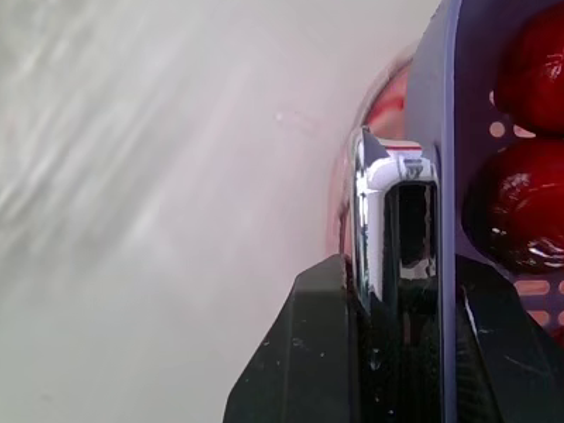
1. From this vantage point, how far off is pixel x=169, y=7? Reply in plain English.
Along the camera's viewing axis, pixel x=169, y=7 is 21.2 cm out.
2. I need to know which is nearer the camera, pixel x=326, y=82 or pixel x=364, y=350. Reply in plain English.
For pixel x=326, y=82 versus pixel x=364, y=350, closer to the camera is pixel x=364, y=350.
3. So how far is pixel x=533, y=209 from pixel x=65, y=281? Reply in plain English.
The Euclidean distance from pixel x=533, y=209 to pixel x=65, y=281 measures 17.0 cm.
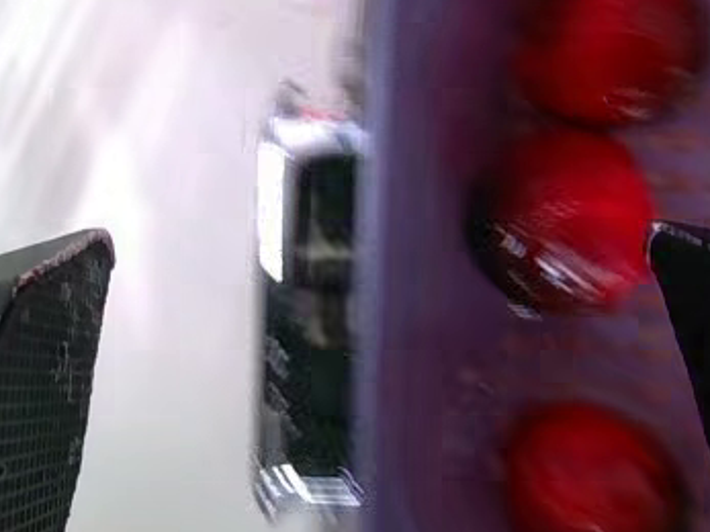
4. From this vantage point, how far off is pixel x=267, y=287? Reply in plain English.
Along the camera's viewing axis, pixel x=267, y=287 is 8.8 cm out.
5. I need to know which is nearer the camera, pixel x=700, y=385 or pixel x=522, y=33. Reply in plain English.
For pixel x=700, y=385 versus pixel x=522, y=33, closer to the camera is pixel x=700, y=385.
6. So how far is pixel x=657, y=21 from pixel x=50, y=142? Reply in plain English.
The Euclidean distance from pixel x=657, y=21 to pixel x=50, y=142 measures 11.7 cm.
